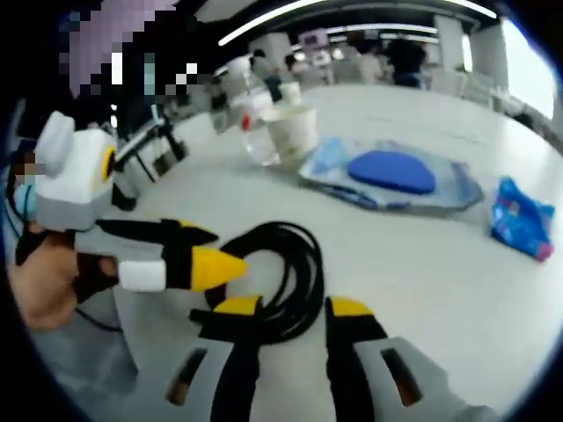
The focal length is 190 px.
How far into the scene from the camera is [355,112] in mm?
406

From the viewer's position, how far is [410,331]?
89mm

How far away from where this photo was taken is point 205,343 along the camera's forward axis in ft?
0.197

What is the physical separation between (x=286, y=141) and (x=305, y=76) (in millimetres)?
2685

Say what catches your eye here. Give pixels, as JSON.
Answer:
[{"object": "cable", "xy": [304, 256]}]

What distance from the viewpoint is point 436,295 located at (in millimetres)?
98

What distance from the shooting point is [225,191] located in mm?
274

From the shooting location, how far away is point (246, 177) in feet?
0.934

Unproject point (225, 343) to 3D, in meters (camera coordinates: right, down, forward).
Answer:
(-0.028, 0.056, 0.063)

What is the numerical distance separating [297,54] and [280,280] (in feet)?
12.489

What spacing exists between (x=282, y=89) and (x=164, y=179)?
0.504 metres

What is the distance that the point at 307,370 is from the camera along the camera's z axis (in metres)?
0.091

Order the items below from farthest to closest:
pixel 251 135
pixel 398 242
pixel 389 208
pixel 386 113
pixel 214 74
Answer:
pixel 214 74 → pixel 386 113 → pixel 251 135 → pixel 389 208 → pixel 398 242

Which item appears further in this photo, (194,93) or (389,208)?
(194,93)

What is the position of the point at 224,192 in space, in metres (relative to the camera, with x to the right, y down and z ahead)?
(-0.099, -0.033, 0.269)

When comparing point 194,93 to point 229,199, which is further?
point 194,93

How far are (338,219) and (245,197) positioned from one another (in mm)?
129

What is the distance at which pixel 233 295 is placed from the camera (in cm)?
14.5
